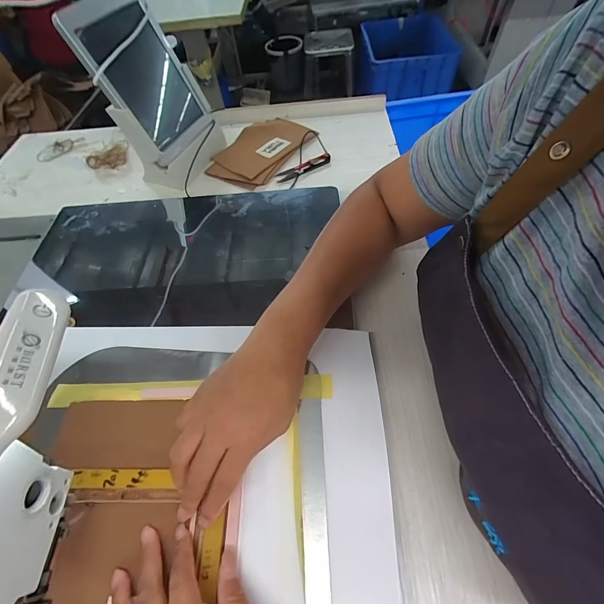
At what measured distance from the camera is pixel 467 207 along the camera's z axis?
11.61 inches

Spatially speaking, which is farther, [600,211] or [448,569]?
[448,569]

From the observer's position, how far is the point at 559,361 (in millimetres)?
187

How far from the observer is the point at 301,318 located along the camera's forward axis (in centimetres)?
28.7

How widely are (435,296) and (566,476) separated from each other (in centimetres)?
13.7

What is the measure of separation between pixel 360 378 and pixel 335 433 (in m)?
0.058

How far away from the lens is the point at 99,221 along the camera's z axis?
0.479 metres

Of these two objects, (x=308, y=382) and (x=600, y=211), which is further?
(x=308, y=382)

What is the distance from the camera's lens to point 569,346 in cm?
18.3

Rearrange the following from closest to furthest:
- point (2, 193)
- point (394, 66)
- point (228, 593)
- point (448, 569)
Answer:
point (228, 593) < point (448, 569) < point (2, 193) < point (394, 66)

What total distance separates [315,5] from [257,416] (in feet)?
8.456

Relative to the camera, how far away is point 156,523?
27.4 centimetres

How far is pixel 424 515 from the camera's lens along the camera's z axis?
0.912ft

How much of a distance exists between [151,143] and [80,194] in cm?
19.6

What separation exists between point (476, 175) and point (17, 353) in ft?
1.122

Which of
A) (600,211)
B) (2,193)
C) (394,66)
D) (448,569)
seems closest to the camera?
(600,211)

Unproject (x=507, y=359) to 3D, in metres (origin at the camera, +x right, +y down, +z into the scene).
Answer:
(0.136, 0.037, 0.217)

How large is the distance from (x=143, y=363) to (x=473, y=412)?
1.061 feet

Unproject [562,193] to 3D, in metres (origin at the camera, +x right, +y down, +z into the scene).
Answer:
(0.164, -0.069, 0.203)

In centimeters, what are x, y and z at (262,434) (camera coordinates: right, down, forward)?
(-3.1, 10.2, 25.2)

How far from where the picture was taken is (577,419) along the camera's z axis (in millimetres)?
183

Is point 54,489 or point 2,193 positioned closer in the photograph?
point 54,489

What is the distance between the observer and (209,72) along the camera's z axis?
1.823m
